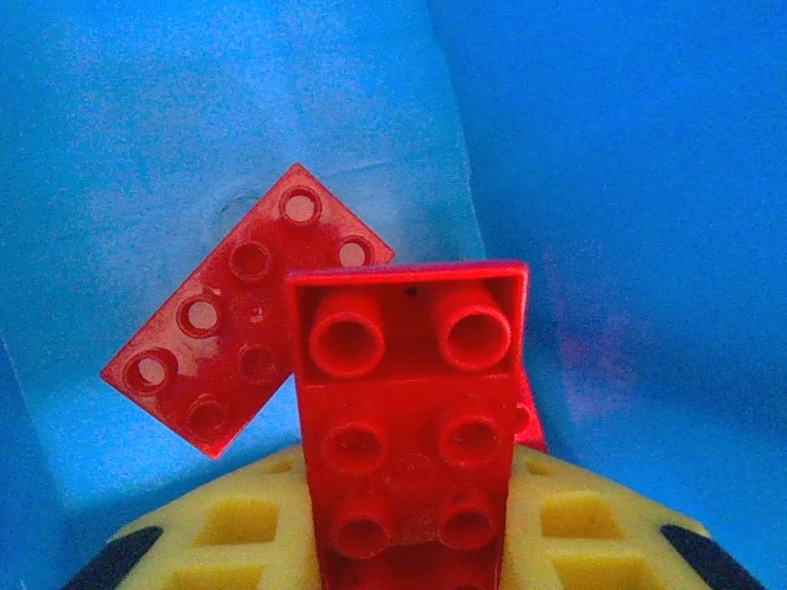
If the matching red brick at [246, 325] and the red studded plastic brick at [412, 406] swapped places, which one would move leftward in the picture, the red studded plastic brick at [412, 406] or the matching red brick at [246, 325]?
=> the red studded plastic brick
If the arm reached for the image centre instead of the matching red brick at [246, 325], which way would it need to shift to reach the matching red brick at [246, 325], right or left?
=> left
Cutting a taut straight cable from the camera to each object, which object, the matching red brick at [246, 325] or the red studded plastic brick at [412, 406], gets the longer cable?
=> the matching red brick
